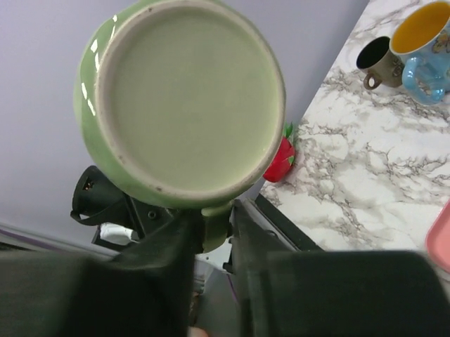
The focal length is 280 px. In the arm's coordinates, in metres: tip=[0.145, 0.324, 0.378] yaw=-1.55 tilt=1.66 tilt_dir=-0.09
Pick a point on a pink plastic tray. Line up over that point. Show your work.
Pink plastic tray: at (438, 236)
Where the gripper would land: right of the picture
Error right in the picture: about 0.010 m, ignoring height (the point only appears left of the landing spot because of the viewpoint)
Error up in the picture: about 0.116 m
Picture right, in the arm's axes = (cos(yaw), sin(yaw)) = (cos(-1.55), sin(-1.55)) = (0.021, -1.000)
Picture up, in the arm's axes = (-sin(yaw), cos(yaw)) = (1.000, 0.021)
Move = error right * picture right + error up * picture up = 0.010 * (0.021, -1.000) + 0.116 * (1.000, 0.021) = (0.116, -0.008) m
Goal = tip + move = (0.145, 0.324) + (0.116, -0.008) = (0.261, 0.316) m
Length of the move = sqrt(0.116^2 + (-0.008)^2) = 0.116 m
Lined up before moving (within 0.02 m)? 0.116 >= 0.02, so no
